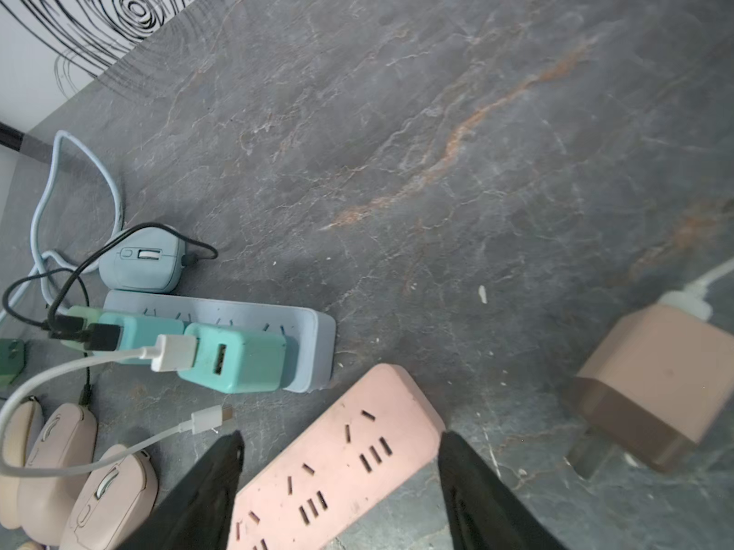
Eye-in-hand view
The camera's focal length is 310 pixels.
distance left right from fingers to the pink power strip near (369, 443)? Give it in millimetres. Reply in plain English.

The sideways correction needed to align the end effector with the pink power strip near (369, 443) is 13 mm to the right.

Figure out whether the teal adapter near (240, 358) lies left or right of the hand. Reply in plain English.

Measured against the claw, the teal adapter near (240, 358) lies left.

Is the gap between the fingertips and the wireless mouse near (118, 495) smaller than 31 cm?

yes

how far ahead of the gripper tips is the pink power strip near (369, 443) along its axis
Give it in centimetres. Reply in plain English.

The pink power strip near (369, 443) lies ahead of the gripper tips, along the gripper axis, by 3.4 cm.

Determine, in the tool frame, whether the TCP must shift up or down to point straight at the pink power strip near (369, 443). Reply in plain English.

In the tool frame, the vertical direction toward the pink power strip near (369, 443) is down.

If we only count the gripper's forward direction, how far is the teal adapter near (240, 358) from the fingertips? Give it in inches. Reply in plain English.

The axial distance from the jaws to the teal adapter near (240, 358) is 1.7 in.

